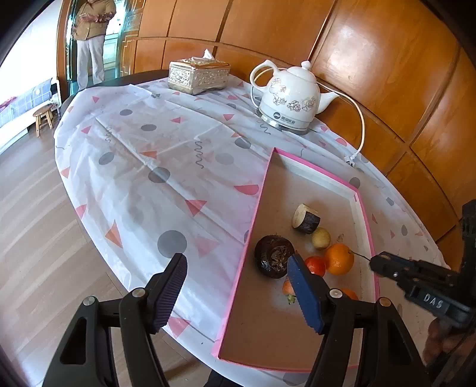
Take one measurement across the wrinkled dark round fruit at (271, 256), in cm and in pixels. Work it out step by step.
Actual span ≈ 4.2 cm
Opposite edges: (265, 275), (279, 236)
Span in pixels = √((279 - 265)² + (275 - 236)²) = 41 px
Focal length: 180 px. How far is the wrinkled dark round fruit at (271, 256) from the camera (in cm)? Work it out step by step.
Depth = focal length × actual span / span in pixels = 180 × 4.2 / 41 = 18.4 cm
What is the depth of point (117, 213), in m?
0.18
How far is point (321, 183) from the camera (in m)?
0.31
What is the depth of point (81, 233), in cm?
60.2
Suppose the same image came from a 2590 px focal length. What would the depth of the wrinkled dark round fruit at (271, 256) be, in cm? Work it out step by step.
Depth = focal length × actual span / span in pixels = 2590 × 4.2 / 41 = 265.3 cm
